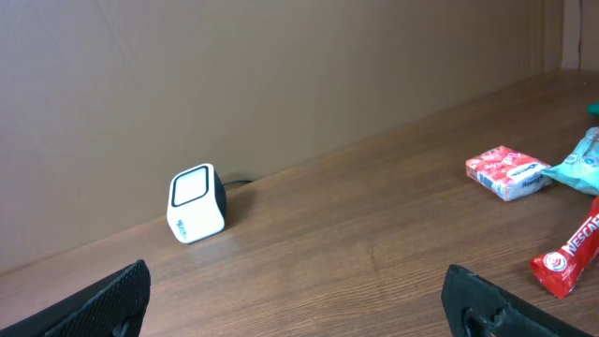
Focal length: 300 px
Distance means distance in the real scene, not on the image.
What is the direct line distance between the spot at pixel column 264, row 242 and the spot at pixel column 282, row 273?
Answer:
Around 7.7 centimetres, point to point.
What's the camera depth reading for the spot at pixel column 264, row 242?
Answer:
44.0 centimetres or so.
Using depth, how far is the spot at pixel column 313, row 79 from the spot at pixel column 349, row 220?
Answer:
Roughly 29.0 centimetres in a straight line.
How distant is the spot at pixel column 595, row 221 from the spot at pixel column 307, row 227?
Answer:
~30.1 centimetres
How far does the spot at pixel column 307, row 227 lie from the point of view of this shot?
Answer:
43.7 centimetres.
